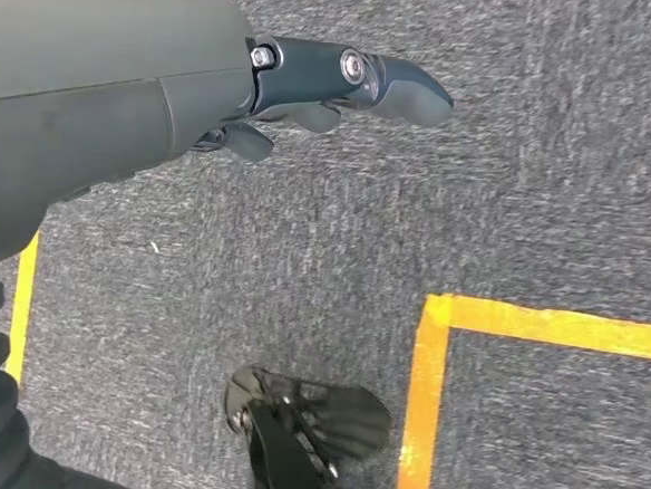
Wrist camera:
Give the depth of the spot at (448, 298) relative to the camera.
1) 53.5 centimetres
2) 258.3 centimetres
3) 90.4 centimetres
4) 152.8 centimetres
Answer: 1) 53.5 centimetres
Need depth of the spot at (623, 281) from the camera.
1) 47.9 centimetres
2) 27.3 centimetres
Answer: 1) 47.9 centimetres
If I'm looking through this camera, how far away is the spot at (501, 473)?
1) 27.0 centimetres
2) 50.6 centimetres
Answer: 2) 50.6 centimetres
Which is farther out, the spot at (460, 180) or the spot at (108, 329)?
1) the spot at (108, 329)
2) the spot at (460, 180)
Answer: 1) the spot at (108, 329)
